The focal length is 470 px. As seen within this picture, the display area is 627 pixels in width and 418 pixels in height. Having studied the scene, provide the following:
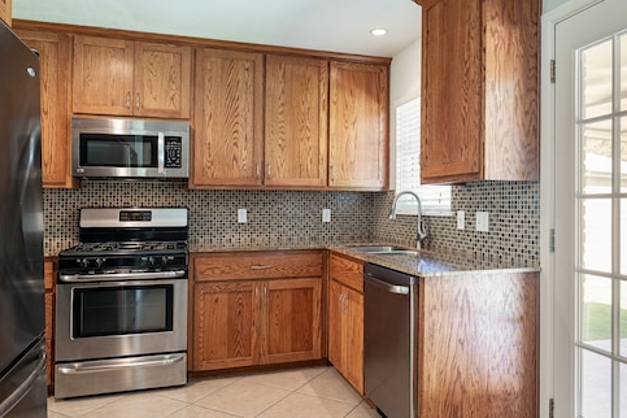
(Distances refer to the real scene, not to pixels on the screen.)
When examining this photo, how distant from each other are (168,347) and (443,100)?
2.35m

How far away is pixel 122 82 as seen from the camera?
333 centimetres

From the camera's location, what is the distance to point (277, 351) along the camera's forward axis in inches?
136

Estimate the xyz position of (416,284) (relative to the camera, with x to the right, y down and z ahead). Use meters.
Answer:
(0.47, 0.34, 2.09)

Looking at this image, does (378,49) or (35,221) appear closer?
(35,221)

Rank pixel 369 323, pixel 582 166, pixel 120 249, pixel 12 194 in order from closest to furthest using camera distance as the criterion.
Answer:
pixel 12 194
pixel 582 166
pixel 369 323
pixel 120 249

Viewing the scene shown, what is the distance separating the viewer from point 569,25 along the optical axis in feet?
6.50

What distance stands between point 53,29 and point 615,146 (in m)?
3.38

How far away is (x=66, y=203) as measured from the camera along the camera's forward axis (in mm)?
3571

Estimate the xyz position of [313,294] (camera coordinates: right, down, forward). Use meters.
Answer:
(0.01, 0.63, 3.50)

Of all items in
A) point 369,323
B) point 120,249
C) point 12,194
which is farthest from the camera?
point 120,249

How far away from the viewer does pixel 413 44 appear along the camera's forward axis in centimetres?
338

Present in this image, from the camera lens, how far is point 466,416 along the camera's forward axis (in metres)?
2.09

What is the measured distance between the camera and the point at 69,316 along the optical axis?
10.0ft

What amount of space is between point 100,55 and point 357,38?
5.81 ft

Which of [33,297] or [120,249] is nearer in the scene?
[33,297]

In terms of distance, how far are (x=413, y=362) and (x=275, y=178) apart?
1.91 meters

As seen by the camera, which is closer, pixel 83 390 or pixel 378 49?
pixel 83 390

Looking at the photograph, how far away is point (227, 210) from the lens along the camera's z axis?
3.82 metres

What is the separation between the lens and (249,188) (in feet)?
11.7

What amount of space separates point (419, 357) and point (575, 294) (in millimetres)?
733

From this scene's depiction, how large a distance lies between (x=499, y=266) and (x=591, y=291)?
0.41 meters

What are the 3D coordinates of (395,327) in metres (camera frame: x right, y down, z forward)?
(0.40, 0.58, 2.27)
